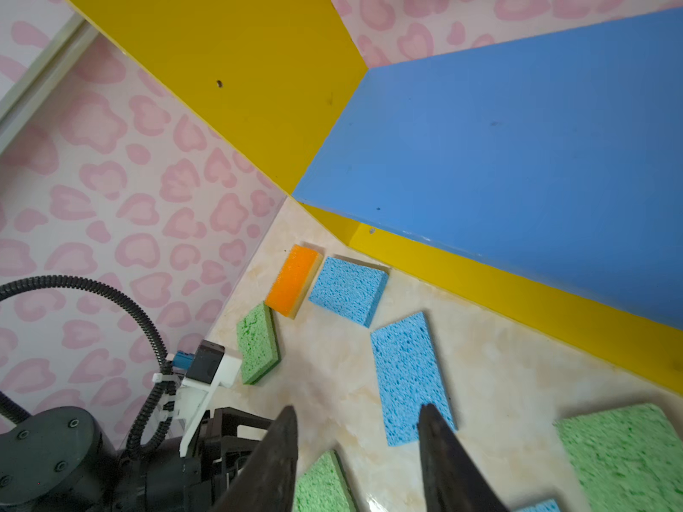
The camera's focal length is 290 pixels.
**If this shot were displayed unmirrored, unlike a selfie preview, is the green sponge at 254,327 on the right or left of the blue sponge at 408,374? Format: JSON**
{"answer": "left"}

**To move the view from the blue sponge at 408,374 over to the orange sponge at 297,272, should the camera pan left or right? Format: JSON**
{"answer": "left"}

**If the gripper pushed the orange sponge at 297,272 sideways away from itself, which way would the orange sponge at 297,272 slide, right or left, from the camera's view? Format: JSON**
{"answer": "left"}

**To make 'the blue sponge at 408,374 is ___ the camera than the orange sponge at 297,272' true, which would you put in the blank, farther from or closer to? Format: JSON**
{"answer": "closer to"}

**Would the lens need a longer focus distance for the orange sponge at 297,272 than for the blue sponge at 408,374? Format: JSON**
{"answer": "yes"}

